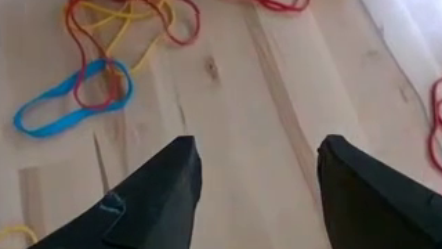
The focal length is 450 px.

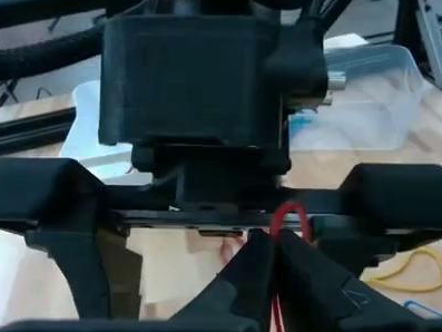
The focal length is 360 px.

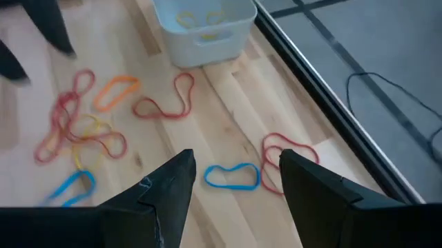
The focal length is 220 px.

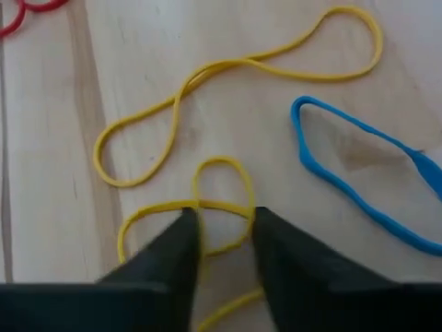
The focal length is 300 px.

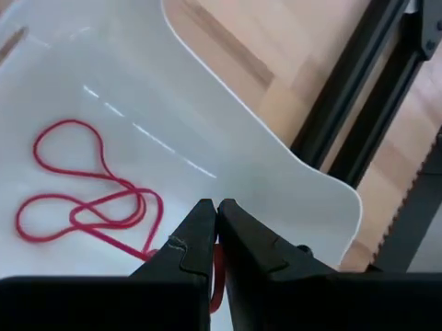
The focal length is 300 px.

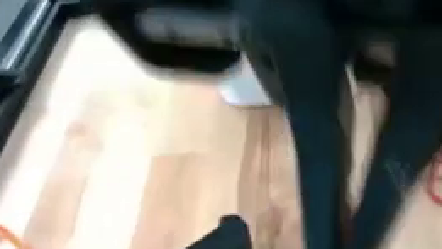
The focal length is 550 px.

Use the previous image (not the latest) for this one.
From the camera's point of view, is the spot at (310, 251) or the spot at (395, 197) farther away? That would be the spot at (395, 197).
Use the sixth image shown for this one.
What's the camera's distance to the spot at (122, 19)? Looks like 7 in.
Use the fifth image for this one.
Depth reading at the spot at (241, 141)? It's 8 in away.
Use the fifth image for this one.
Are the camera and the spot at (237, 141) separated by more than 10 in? no
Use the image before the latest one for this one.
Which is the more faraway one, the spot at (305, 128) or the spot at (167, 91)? the spot at (305, 128)
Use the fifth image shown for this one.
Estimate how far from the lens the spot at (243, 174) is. Somewhere near 8 in.
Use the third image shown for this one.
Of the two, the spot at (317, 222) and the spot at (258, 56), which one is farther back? I think the spot at (258, 56).
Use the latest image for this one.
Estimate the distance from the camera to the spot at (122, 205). Its depth is about 17 in.
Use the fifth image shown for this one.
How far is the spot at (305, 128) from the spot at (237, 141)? roughly 3 in
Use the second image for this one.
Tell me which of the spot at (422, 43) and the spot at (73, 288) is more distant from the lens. The spot at (422, 43) is further.
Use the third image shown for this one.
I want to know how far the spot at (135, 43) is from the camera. Depth: 15 in.
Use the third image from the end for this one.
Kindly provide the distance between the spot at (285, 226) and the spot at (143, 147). Around 2 in.
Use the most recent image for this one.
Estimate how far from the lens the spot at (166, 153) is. That's 18 in.
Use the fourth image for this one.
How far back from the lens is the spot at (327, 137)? Around 4 in.
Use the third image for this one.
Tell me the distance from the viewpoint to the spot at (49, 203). It's about 10 in away.
